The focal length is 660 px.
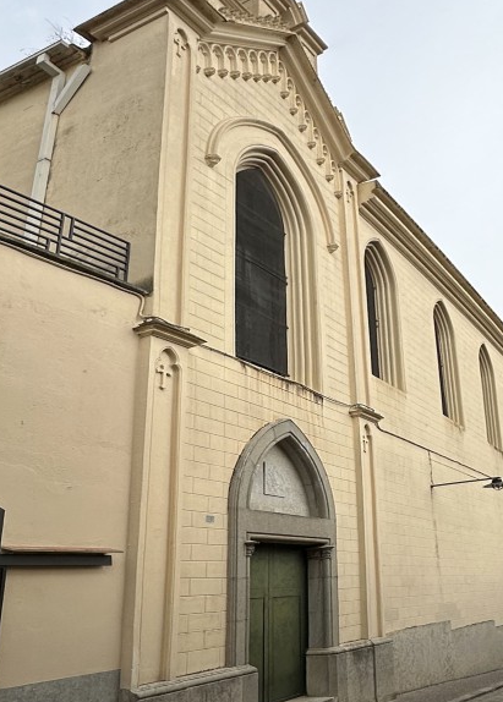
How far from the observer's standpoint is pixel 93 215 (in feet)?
29.3

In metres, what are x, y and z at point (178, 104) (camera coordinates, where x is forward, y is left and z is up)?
(9.19, 1.01, 3.41)

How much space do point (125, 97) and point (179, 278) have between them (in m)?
3.06

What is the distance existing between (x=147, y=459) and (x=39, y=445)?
125cm

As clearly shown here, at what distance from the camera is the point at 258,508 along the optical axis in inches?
351

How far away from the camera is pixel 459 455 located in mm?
16235

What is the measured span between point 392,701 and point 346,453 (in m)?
3.98

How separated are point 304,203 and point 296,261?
1.10 metres

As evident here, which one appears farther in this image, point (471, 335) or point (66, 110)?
point (471, 335)

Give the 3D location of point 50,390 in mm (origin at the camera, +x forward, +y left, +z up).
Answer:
(6513, 1976, -392)

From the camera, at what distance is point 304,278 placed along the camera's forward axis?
1142cm

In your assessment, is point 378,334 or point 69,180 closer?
point 69,180

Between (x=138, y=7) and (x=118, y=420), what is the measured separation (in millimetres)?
6326

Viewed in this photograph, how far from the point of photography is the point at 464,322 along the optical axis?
62.7 ft

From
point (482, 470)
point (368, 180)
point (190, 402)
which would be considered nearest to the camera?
point (190, 402)

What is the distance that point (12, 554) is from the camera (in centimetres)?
574

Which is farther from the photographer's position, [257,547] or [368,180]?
[368,180]

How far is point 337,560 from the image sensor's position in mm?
10159

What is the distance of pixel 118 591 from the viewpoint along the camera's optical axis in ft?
21.8

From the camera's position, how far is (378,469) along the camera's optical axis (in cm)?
1186

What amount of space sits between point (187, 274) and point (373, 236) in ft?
22.9

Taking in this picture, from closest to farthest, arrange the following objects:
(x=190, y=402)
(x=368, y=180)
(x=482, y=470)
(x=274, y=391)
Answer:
(x=190, y=402)
(x=274, y=391)
(x=368, y=180)
(x=482, y=470)

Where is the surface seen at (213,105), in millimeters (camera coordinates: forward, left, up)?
(9960, 568, 3684)
